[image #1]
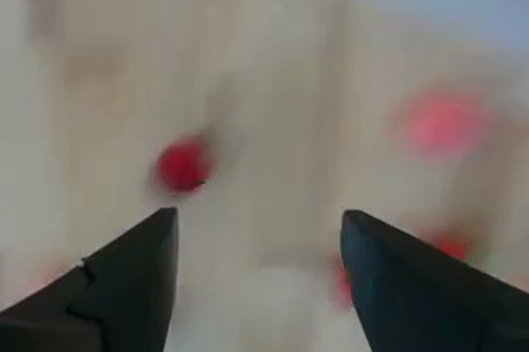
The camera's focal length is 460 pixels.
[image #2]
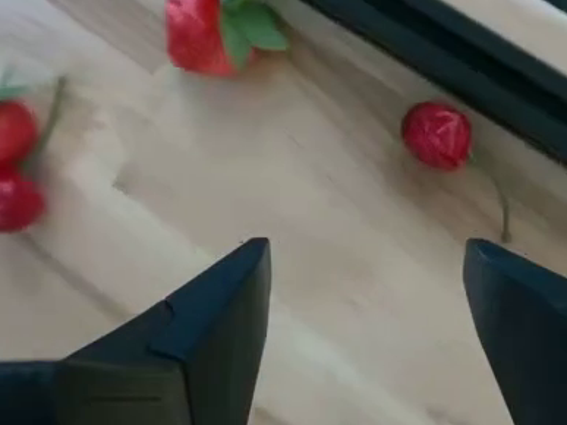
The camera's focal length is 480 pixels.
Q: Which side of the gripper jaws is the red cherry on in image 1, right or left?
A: left
